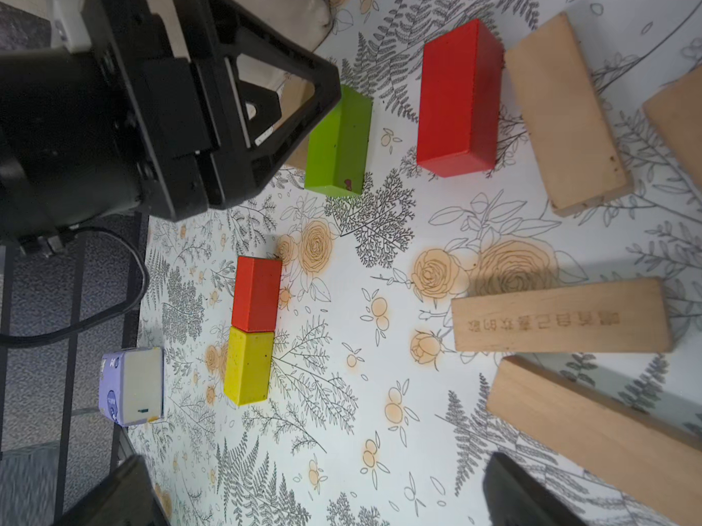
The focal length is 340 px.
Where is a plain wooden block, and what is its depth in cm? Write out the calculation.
Pixel: (677, 473)
Edge pixels: (602, 480), (639, 412)
Size in the image = √((639 − 602)² + (480 − 412)²) = 77 px
Actual size ≈ 2.6 cm
Distance = focal length × actual size ÷ size in the image = 340 × 2.6 ÷ 77 = 11.5 cm
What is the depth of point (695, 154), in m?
0.113
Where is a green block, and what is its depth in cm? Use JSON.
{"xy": [340, 137], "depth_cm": 22.3}
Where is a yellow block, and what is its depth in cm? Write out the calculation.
Pixel: (251, 347)
Edge pixels: (244, 404), (252, 333)
Size in the image = √((252 − 244)² + (404 − 333)²) = 71 px
Actual size ≈ 5.8 cm
Distance = focal length × actual size ÷ size in the image = 340 × 5.8 ÷ 71 = 27.8 cm
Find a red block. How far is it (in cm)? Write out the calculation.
Pixel: (462, 56)
Edge pixels: (421, 95), (499, 100)
Size in the image = √((499 − 421)² + (100 − 95)²) = 78 px
Actual size ≈ 3.7 cm
Distance = focal length × actual size ÷ size in the image = 340 × 3.7 ÷ 78 = 16.1 cm
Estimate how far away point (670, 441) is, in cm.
11.3
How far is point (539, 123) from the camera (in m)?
0.146
